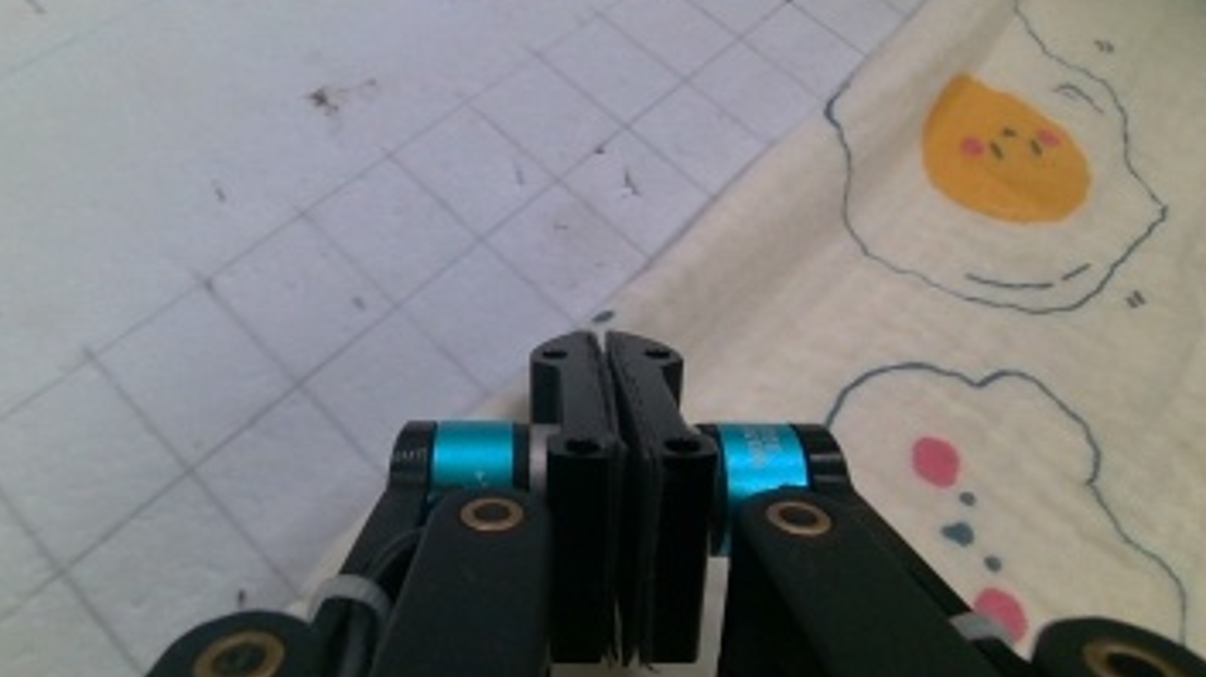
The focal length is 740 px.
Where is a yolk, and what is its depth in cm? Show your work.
Location: (1006, 165)
Endpoints: (927, 121), (1080, 197)
Span in the image = √((1080 − 927)² + (197 − 121)²) = 171 px
Actual span ≈ 3.5 cm
Distance = focal length × actual span ÷ span in the image = 740 × 3.5 ÷ 171 = 15.1 cm
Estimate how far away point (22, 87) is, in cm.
13.0
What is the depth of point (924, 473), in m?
0.119
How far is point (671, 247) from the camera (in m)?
0.133
